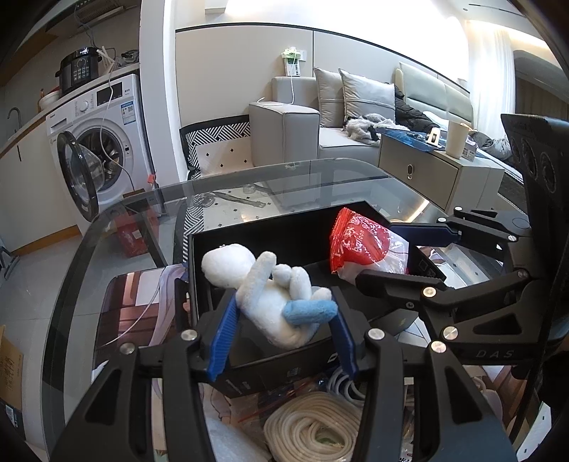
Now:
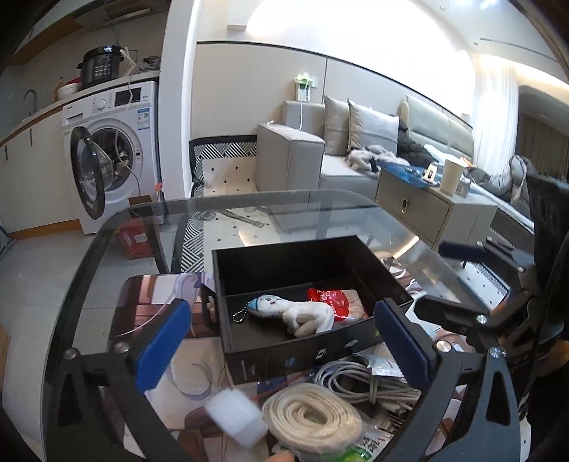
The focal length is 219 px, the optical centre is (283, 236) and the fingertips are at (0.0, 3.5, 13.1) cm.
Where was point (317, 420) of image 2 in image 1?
[332, 438]
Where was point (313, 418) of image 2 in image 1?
[327, 436]
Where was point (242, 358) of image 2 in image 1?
[226, 378]
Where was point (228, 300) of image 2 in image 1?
[213, 294]
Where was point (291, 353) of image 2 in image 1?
[291, 364]
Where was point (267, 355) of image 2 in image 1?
[257, 371]
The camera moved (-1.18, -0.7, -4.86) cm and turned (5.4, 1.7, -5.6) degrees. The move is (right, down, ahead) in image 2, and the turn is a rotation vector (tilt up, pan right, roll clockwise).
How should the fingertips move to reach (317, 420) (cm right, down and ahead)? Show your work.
Same point in image 1: (332, 438)
Lens distortion: too large to triangulate
Depth by eye ≈ 12.2 cm
Right of the camera ≈ 2.6 cm
Down from the camera ≈ 14.1 cm
Offset = (right, down, depth) − fingertips = (2.6, 14.1, 12.2) − (0.0, 3.5, 13.1) = (2.6, 10.6, -0.9) cm
Would the fingertips close on that exact spot? no
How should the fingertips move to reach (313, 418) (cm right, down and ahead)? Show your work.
Same point in image 1: (327, 436)
Lens distortion: too large to triangulate
Depth by eye ≈ 12.5 cm
Right of the camera ≈ 2.4 cm
Down from the camera ≈ 14.3 cm
Offset = (right, down, depth) − fingertips = (2.4, 14.3, 12.5) − (0.0, 3.5, 13.1) = (2.4, 10.8, -0.6) cm
Would the fingertips close on that exact spot? no
